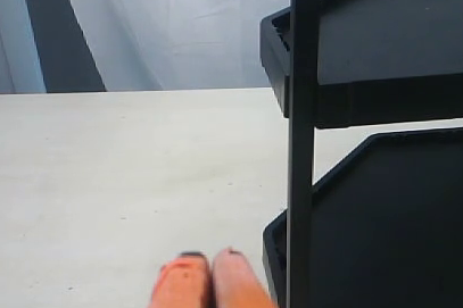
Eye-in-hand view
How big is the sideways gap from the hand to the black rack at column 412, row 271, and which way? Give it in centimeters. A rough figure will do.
14 right

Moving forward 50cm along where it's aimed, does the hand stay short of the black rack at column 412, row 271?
No

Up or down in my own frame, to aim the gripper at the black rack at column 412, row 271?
down

